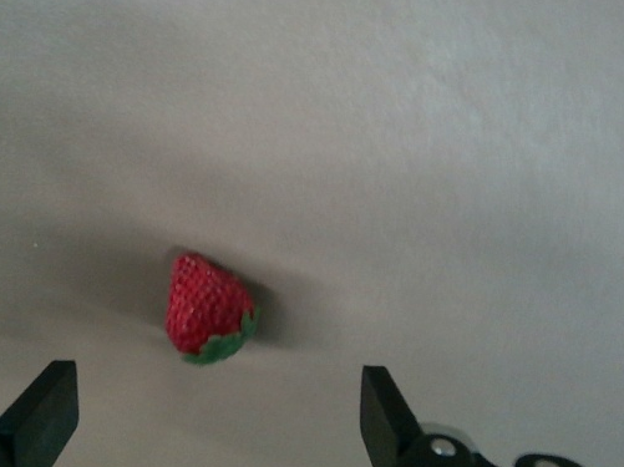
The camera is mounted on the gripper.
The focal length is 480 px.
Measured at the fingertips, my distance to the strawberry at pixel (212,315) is 3.1 cm.
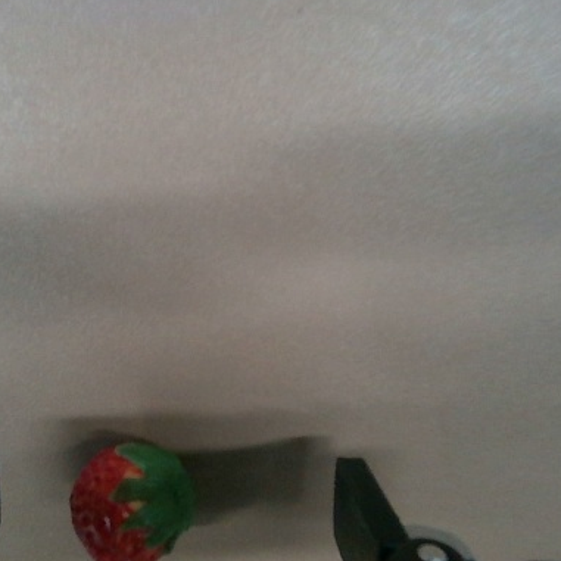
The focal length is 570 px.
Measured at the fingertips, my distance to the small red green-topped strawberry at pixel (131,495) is 2.5 cm.
